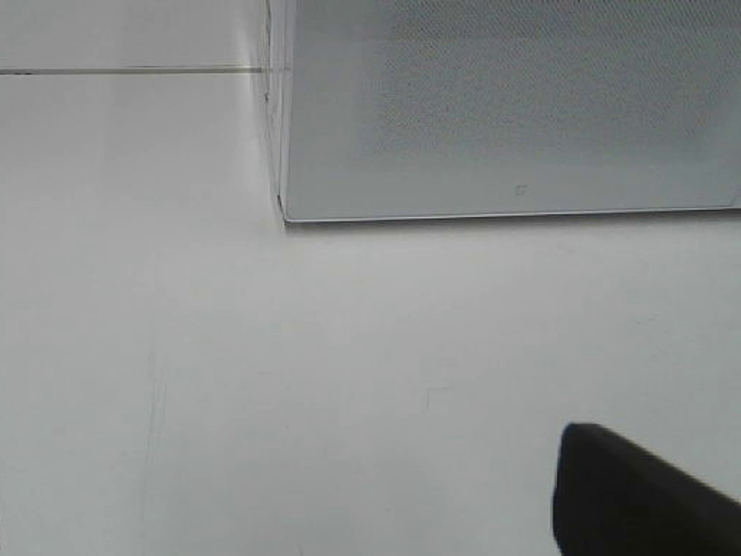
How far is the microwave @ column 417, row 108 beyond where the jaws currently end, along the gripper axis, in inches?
15.2 inches.
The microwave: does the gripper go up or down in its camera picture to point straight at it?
Up.
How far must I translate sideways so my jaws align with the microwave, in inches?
3.8 inches right.
